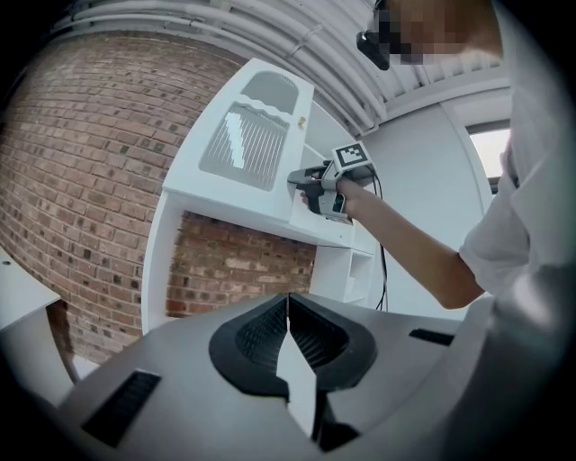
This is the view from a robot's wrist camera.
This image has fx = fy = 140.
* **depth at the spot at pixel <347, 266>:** 0.598 meters
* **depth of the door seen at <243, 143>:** 0.323 meters
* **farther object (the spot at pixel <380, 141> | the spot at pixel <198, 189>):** the spot at pixel <380, 141>
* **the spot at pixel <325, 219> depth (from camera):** 0.763 meters
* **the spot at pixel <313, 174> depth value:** 0.289 meters
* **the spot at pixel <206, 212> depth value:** 0.432 meters
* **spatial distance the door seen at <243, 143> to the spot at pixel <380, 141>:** 1.638 meters
